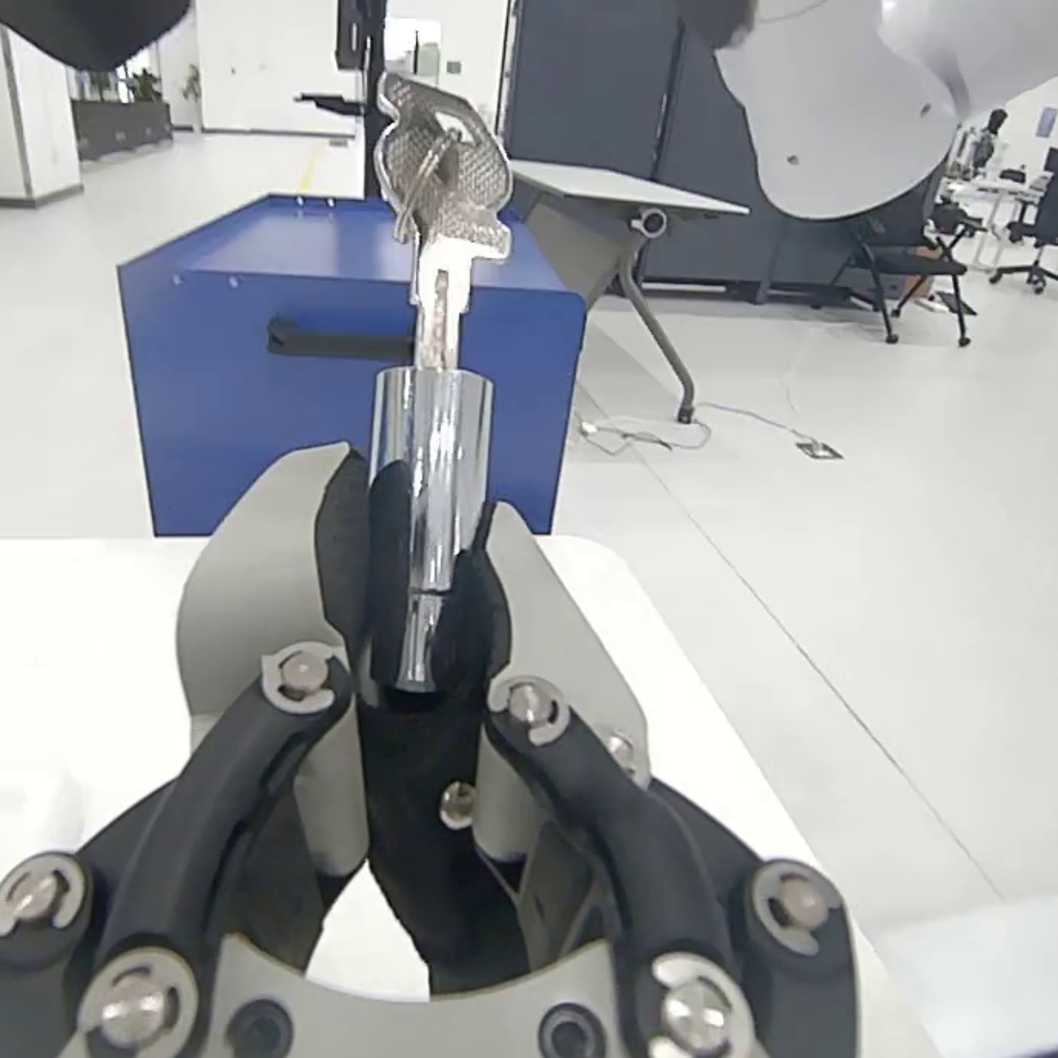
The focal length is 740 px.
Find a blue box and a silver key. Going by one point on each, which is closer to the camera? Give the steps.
Blue box: at (312, 280), depth: about 63.2 cm
Silver key: at (441, 168), depth: about 12.8 cm
Comparison: 12.8 < 63.2
Closer to the camera: silver key
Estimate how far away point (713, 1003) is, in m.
0.058
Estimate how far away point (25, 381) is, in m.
2.657
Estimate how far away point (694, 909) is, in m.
0.066
